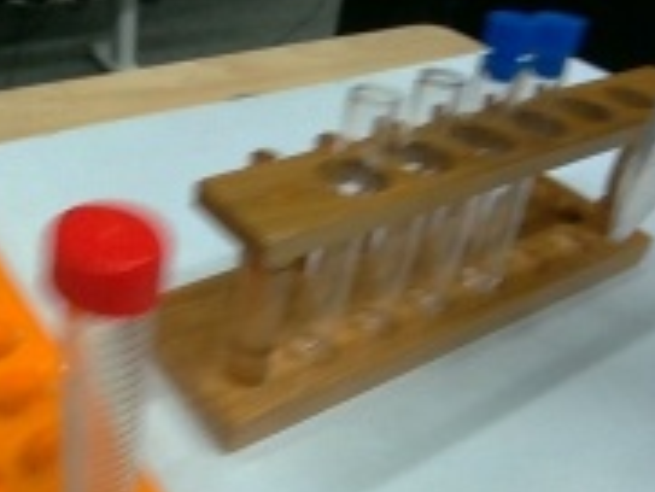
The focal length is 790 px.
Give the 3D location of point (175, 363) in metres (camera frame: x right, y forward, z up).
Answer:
(-0.053, 0.265, -0.040)

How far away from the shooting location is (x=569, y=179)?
455 mm

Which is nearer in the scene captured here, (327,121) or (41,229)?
(41,229)

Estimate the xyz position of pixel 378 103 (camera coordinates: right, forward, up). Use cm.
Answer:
(1.4, 23.4, 4.2)

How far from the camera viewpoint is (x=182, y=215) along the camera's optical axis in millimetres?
361

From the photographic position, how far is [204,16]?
228.3cm

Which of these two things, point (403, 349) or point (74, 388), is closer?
point (74, 388)

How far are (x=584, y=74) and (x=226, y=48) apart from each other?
1631 mm

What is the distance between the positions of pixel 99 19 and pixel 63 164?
6.356 feet

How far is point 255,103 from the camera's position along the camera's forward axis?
47.1 cm

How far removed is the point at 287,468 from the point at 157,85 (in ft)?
1.083

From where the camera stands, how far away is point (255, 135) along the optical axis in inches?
17.21

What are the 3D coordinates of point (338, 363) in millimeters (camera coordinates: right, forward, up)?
(3, 278, -41)

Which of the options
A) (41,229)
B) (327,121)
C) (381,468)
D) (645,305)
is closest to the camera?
(381,468)

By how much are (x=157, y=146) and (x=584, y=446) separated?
0.248 metres

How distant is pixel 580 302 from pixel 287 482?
173 mm

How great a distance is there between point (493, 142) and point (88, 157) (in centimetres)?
20.7

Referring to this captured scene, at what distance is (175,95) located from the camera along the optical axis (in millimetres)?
504

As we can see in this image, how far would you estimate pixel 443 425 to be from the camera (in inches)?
11.23

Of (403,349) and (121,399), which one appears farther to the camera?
(403,349)

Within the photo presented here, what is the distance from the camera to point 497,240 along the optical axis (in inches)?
12.64

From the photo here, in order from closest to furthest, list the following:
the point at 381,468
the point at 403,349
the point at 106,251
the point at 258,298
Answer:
1. the point at 106,251
2. the point at 258,298
3. the point at 381,468
4. the point at 403,349

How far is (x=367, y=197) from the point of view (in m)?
0.234
